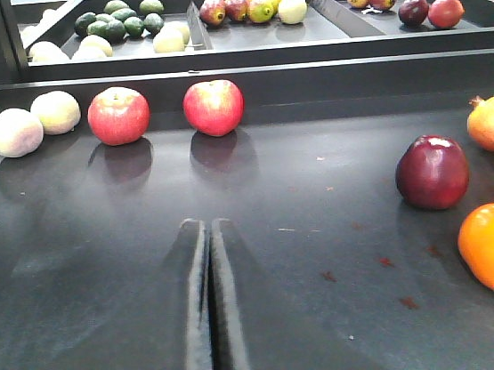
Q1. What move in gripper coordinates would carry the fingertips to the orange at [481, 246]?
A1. 255 mm right / 165 mm down / 242 mm forward

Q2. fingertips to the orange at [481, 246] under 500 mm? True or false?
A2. True

